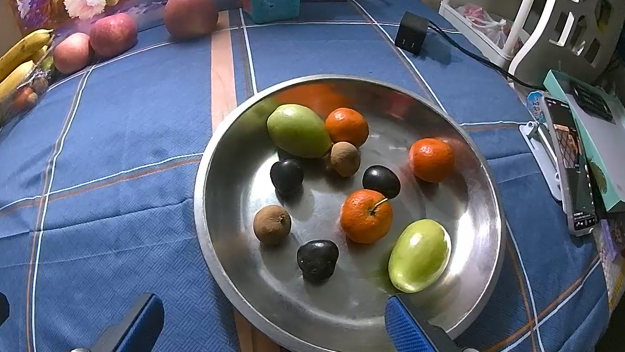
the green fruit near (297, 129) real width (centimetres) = 5
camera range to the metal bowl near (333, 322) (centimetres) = 17
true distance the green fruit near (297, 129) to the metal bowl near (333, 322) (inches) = 5
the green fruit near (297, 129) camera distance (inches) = 8
